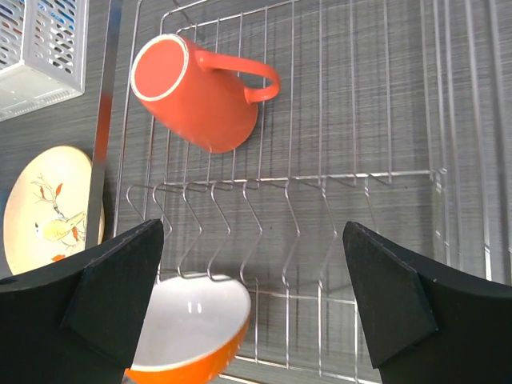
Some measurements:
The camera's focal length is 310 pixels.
- If the gripper visits the orange handled mug and then comes home, is the outward part of the trip rightward as seen from the wrist camera?
A. yes
B. no
- B
- Is 'go left' good advice for getting the gripper to the orange handled mug, judging by the camera view?
A. no
B. yes
- B
